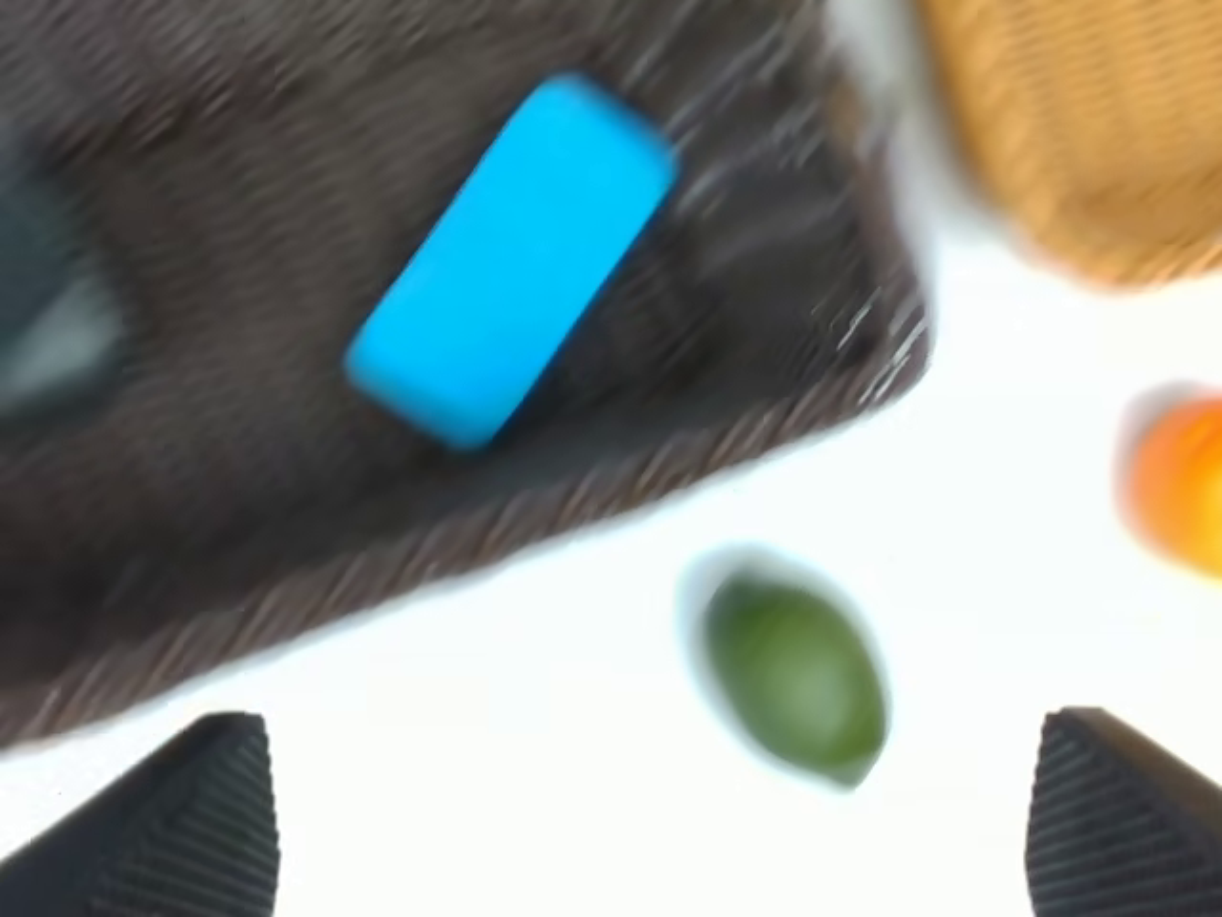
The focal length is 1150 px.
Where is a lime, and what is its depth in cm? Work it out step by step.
Position in the image: (797, 677)
Opposite edges: (716, 590), (879, 754)
Size in pixels = √((879 - 716)² + (754 - 590)²) = 231 px
Real size ≈ 7.3 cm
Depth = focal length × real size / size in pixels = 1150 × 7.3 / 231 = 36.3 cm
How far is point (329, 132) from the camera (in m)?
0.36
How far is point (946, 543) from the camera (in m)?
0.41
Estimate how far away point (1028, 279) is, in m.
0.41
